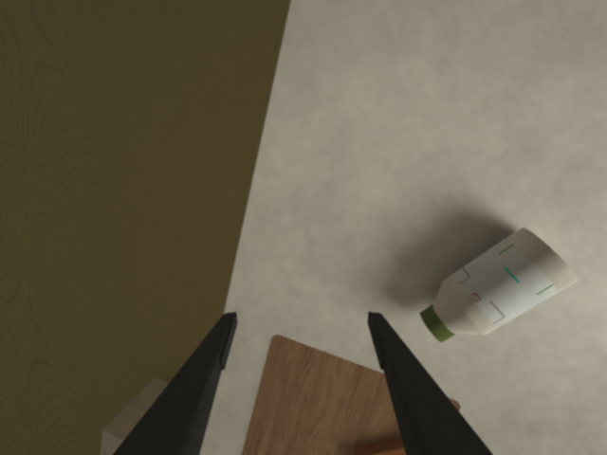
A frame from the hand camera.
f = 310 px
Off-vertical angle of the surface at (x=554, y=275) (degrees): 85
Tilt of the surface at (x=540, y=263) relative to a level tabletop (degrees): 23
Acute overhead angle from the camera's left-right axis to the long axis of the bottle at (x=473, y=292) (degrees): 43
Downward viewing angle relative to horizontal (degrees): 71
